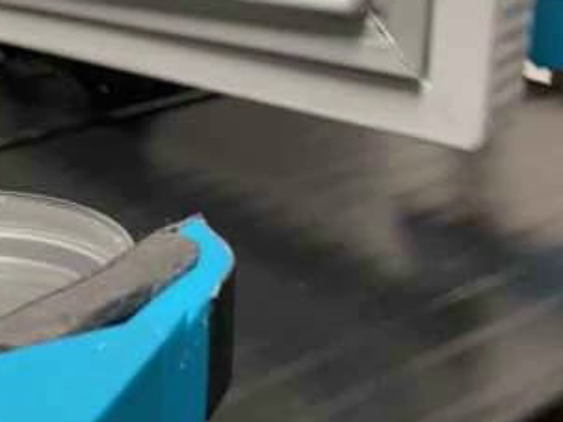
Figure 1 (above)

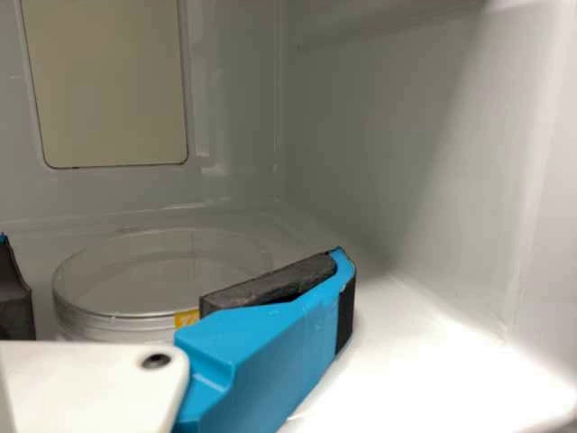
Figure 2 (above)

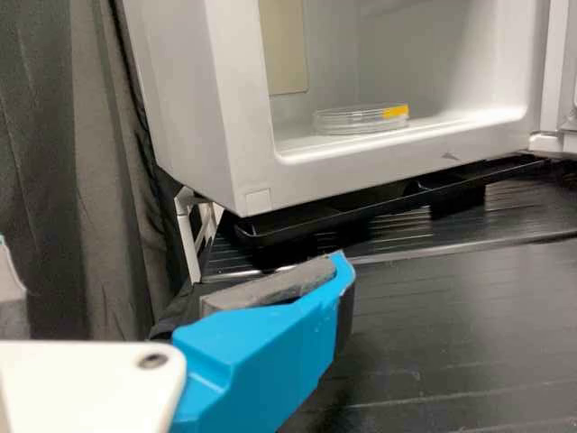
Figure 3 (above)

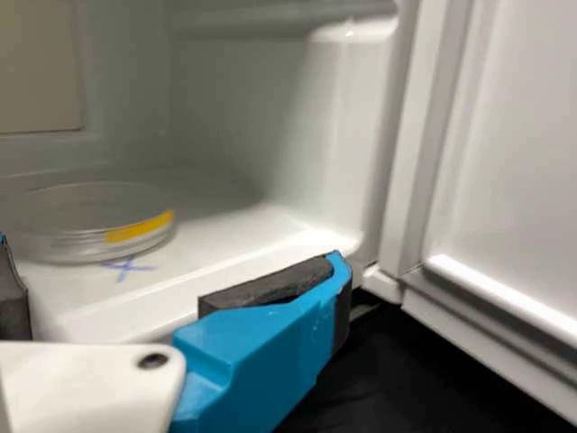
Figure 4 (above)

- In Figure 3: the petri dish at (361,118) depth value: 0.405 m.
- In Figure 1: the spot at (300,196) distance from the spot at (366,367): 0.109 m.
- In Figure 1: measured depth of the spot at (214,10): 0.306 m.
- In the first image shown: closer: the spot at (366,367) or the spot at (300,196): The spot at (366,367).
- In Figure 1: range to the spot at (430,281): 0.270 m.
